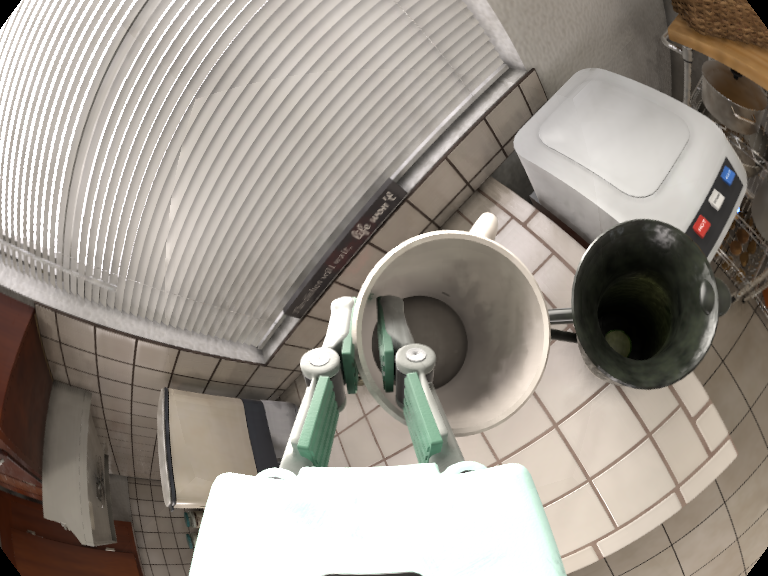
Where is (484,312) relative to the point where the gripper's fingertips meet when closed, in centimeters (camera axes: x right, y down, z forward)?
(7.6, -0.5, 4.6)

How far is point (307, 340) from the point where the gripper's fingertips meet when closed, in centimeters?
59.5

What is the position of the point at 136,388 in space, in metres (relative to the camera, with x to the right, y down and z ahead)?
(-0.706, 0.287, 0.537)

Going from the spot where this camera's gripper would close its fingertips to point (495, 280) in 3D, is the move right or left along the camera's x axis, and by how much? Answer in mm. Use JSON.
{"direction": "right", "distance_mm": 69}

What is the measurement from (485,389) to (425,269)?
80 mm

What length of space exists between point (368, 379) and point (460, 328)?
138 mm

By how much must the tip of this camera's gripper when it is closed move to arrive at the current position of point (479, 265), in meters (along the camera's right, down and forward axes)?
(0.059, -0.034, 0.010)

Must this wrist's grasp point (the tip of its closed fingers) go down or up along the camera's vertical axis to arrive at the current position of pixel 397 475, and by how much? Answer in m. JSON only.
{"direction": "down", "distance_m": 0.019}

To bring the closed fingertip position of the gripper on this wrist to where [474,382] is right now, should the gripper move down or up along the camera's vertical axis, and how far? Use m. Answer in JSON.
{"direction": "down", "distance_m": 0.041}

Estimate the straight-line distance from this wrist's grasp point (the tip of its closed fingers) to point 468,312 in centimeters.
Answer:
10.2

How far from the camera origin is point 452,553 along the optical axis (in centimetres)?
3.2

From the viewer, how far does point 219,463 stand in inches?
18.18

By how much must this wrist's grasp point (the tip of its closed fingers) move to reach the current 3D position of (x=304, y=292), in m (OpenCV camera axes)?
(-0.162, -0.012, 0.444)

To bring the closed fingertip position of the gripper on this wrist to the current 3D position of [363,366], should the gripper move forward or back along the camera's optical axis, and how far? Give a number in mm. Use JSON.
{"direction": "back", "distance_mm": 26}

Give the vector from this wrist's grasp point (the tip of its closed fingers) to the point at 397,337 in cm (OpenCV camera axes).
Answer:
(1.3, -0.2, -2.4)

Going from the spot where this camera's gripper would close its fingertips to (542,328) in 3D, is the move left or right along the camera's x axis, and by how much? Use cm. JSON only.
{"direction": "right", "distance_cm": 8.2}

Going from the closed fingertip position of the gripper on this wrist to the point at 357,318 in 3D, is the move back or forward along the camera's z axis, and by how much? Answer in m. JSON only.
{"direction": "back", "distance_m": 0.022}

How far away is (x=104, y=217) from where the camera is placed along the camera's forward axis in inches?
12.19

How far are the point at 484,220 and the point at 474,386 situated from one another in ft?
0.335

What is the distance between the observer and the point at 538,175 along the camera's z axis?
1.248ft
